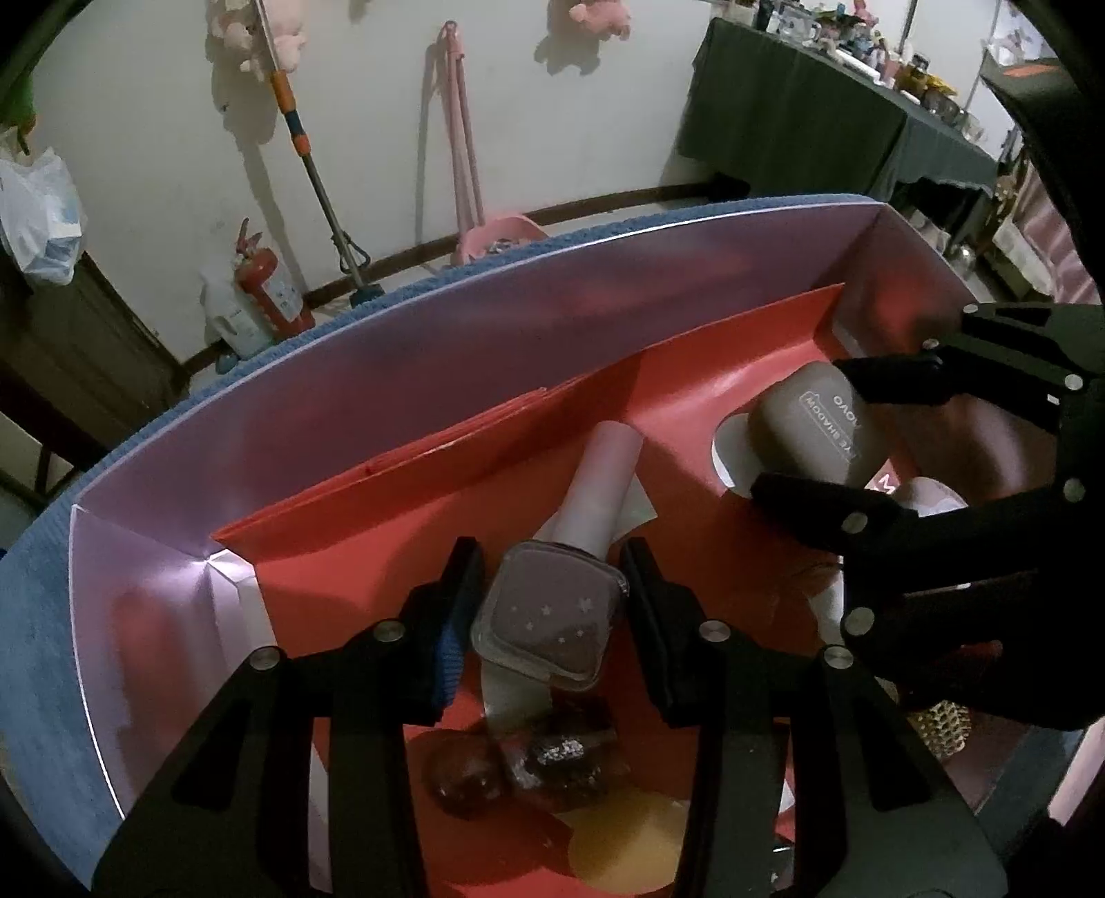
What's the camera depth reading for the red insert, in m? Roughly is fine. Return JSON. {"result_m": 0.13}
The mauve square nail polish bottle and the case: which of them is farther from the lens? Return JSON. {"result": "case"}
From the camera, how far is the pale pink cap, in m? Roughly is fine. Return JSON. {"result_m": 0.12}
